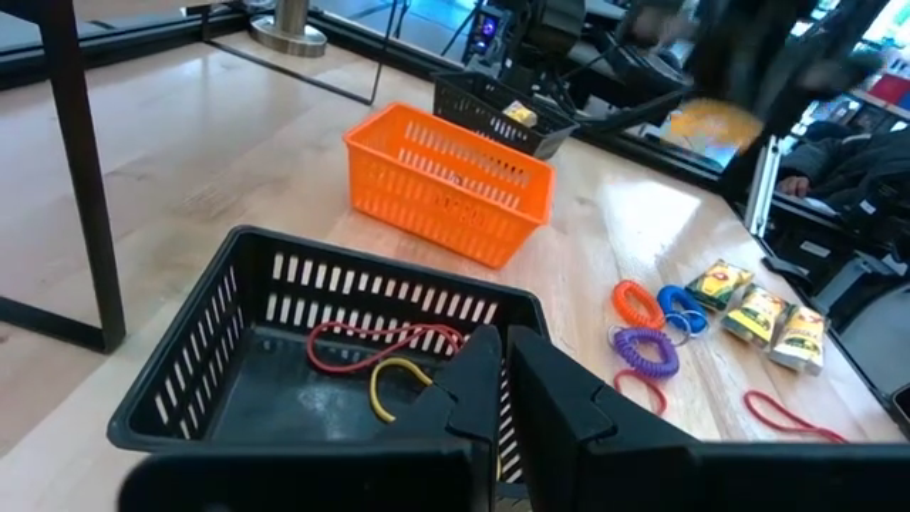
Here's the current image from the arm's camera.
For a 0.1 m opening, is the orange basket seen at x=452, y=187 narrow enough? Write 1 for yes and 0 for no.
0
How far is the black basket seen at x=469, y=111 from the orange basket seen at x=452, y=187, in m?
0.236 m.
